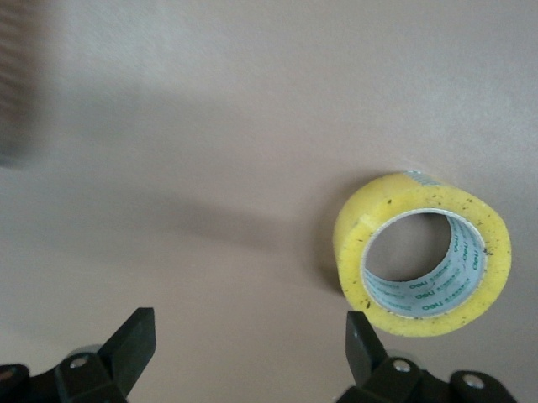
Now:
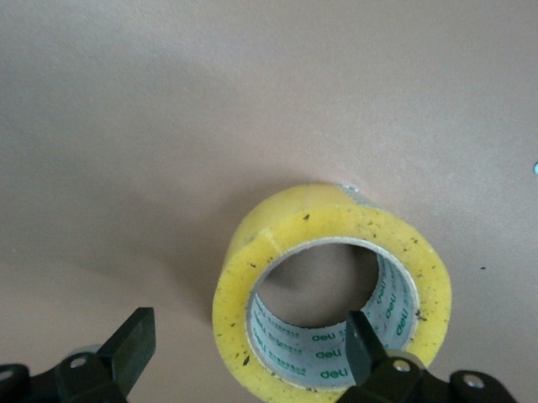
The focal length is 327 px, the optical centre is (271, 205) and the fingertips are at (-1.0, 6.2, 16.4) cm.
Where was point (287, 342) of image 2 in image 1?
[391, 292]
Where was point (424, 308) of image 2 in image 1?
[488, 246]
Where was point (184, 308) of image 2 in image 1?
[310, 280]
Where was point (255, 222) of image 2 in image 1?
[352, 211]
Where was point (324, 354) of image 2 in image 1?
[422, 296]
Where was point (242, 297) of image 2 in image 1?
[357, 262]
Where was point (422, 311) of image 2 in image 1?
[488, 248]
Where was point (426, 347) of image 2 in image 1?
[498, 273]
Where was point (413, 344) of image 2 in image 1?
[487, 273]
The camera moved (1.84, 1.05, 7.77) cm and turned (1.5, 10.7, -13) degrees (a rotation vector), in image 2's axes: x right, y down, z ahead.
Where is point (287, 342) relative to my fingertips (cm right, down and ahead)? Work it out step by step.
Match in image 1: (391, 292)
Lens distortion: small
With the camera's turn undone = (391, 292) rotated by (-1.5, -10.7, 13) degrees = (304, 314)
Shift in y = 314 − 342 = -28 px
Pixels from centre = 314 − 205 = 109 px
Depth = (focal length × move down − pixels from centre × move ahead) / shift = (327 × 1.05 − 109 × 7.77) / (-28) = (343.35 − 846.93) / (-28) = -503.58 / (-28) = 18.0 cm
Right of the camera = (x − centre x) × depth / focal length = (287 − 271) × 18.0 / 327 = 0.9 cm
Down from the camera = (y − centre y) × depth / focal length = (342 − 205) × 18.0 / 327 = 7.5 cm
From the fingertips = (right, down, depth) − fingertips = (0.9, 7.5, 18.0) − (-1.0, 6.2, 16.4) = (1.9, 1.3, 1.6) cm
Between the fingers? maybe
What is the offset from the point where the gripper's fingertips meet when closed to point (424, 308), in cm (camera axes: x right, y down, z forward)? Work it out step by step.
Match in image 1: (488, 246)
Lens distortion: small, but there's too little parallax to triangulate reliably
Depth ≈ 14.8 cm
Right of the camera = (x − centre x) × depth / focal length = (424 − 271) × 14.8 / 327 = 6.9 cm
Down from the camera = (y − centre y) × depth / focal length = (308 − 205) × 14.8 / 327 = 4.7 cm
From the fingertips = (right, down, depth) − fingertips = (6.9, 4.7, 14.8) − (-1.0, 6.2, 16.4) = (7.9, -1.5, -1.6) cm
Between the fingers? no
